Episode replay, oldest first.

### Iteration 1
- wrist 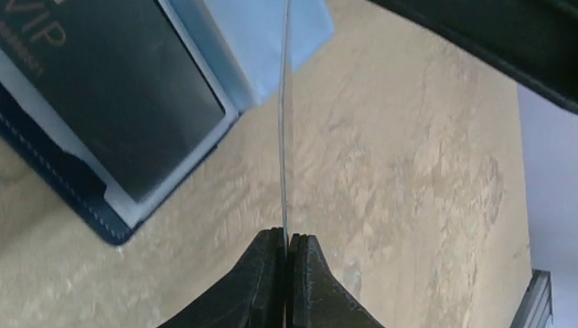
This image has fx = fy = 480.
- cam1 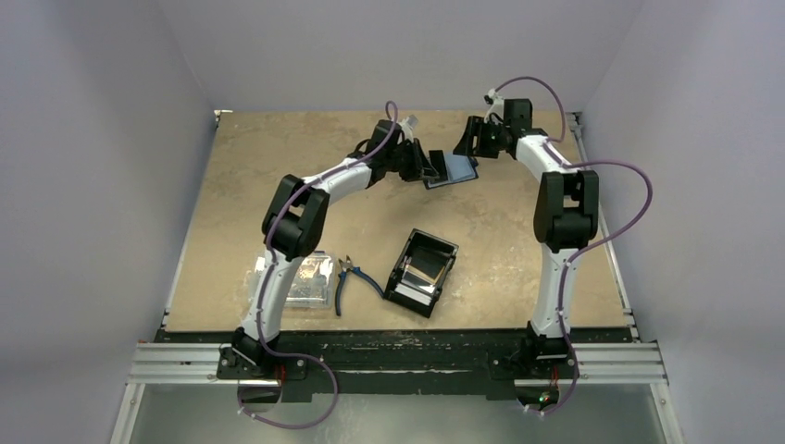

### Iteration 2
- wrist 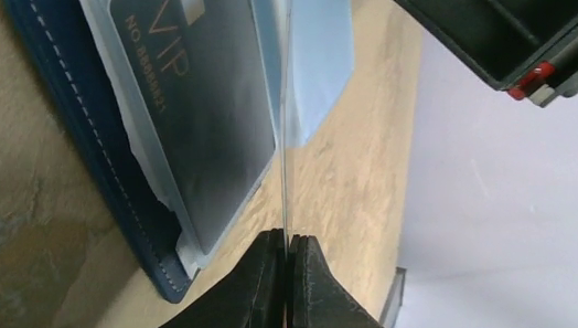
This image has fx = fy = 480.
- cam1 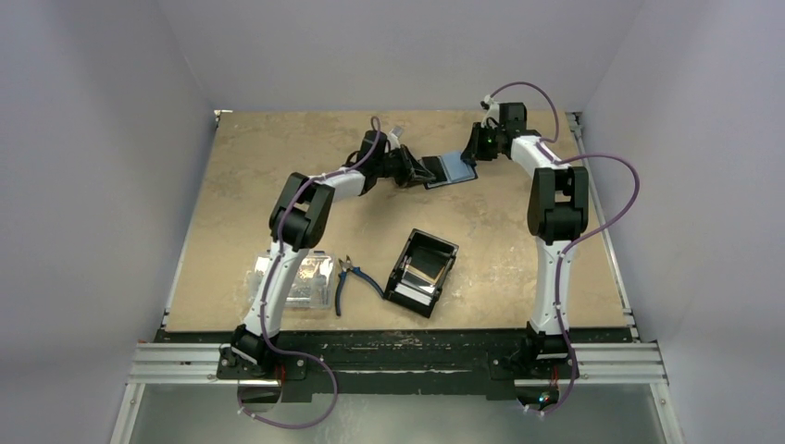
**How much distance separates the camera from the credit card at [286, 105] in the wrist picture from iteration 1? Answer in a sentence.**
Seen from the camera, the credit card at [286, 105] in the wrist picture from iteration 1 lies at a depth of 22.9 centimetres.

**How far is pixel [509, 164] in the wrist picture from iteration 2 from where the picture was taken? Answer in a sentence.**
Along the camera's viewing axis, pixel [509, 164] in the wrist picture from iteration 2 is 60.4 centimetres out.

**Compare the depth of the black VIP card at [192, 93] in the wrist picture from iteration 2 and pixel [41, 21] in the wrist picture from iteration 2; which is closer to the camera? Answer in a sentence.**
Of the black VIP card at [192, 93] in the wrist picture from iteration 2 and pixel [41, 21] in the wrist picture from iteration 2, the camera is closer to pixel [41, 21] in the wrist picture from iteration 2.

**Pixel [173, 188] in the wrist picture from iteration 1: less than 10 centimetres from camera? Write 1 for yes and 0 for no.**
0

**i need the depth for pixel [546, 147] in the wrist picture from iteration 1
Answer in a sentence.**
The distance between the camera and pixel [546, 147] in the wrist picture from iteration 1 comes out to 56.9 centimetres.

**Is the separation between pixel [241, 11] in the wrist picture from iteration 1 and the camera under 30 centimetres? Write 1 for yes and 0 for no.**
1

